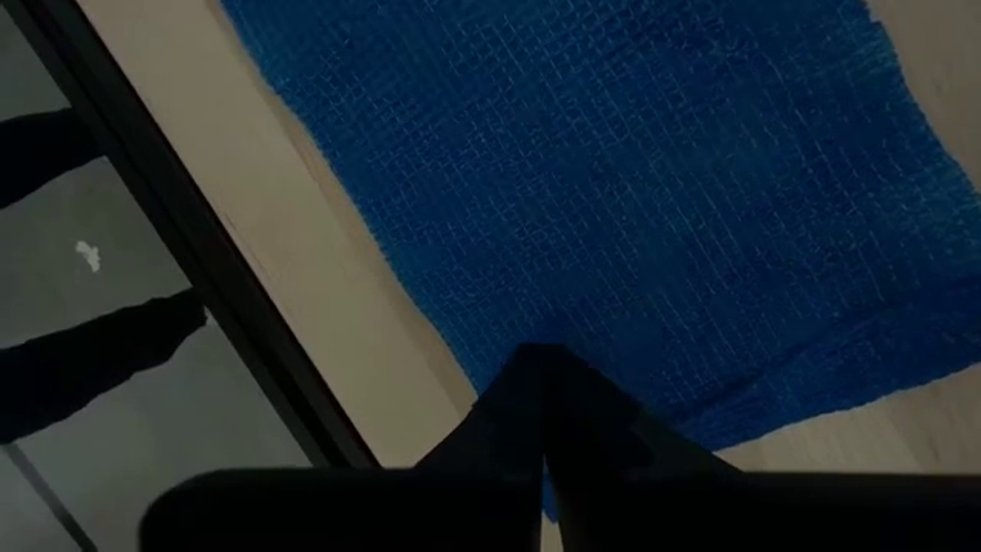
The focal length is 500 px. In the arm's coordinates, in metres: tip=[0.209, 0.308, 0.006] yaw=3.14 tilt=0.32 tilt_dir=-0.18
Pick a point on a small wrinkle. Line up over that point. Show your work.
Small wrinkle: pixel (750, 382)
Going straight down, the gripper lands at: (547, 354)
Error right in the image ≈ 0.042 m
Error up in the image ≈ -0.001 m
Image right, in the arm's axes = (cos(yaw), sin(yaw)) = (cos(3.14), sin(3.14)) = (-1.000, 0.002)
Image up, in the arm's axes = (-sin(yaw), cos(yaw)) = (-0.002, -1.000)
Move = error right × image right + error up × image up = 0.042 × (-1.000, 0.002) + (-0.001) × (-0.002, -1.000) = (-0.042, 0.001) m
Target = tip + move = (0.209, 0.308) + (-0.042, 0.001) = (0.167, 0.309) m
Length of the move = √((-0.042)² + 0.001²) = 0.042 m
Lined up before the move (within 0.02 m)? 0.042 ≥ 0.02, so no
